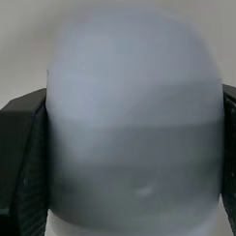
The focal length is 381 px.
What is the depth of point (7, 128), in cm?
7.2
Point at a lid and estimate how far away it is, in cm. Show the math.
Pixel: (134, 138)
Opposite edges: (49, 137), (222, 137)
Size in pixels = 222 - 49 = 173 px
Actual size ≈ 3.7 cm
Distance from the camera = focal length * actual size / size in pixels = 381 * 3.7 / 173 = 8.1 cm
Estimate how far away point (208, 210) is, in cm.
8.1
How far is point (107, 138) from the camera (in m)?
0.08
